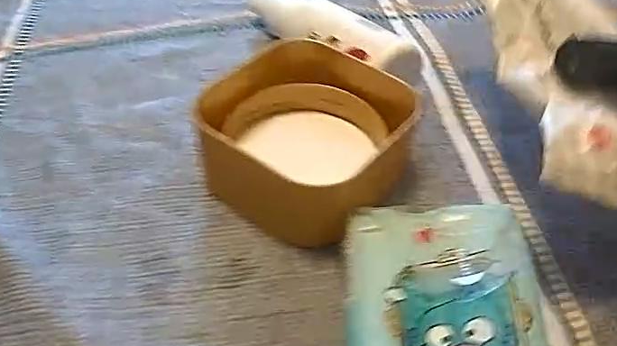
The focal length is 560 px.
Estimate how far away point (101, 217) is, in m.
0.18
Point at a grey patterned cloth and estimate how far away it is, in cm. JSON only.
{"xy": [39, 255], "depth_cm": 16.7}
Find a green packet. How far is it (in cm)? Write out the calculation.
Pixel: (445, 308)
Edges: (346, 338), (545, 332)
Apparent size = sqrt((545 - 346)^2 + (338 - 332)^2) = 199 px
Physical size: about 5.4 cm
Depth = focal length * physical size / apparent size = 560 * 5.4 / 199 = 15.2 cm
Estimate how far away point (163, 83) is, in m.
0.23
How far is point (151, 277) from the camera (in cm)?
16.7
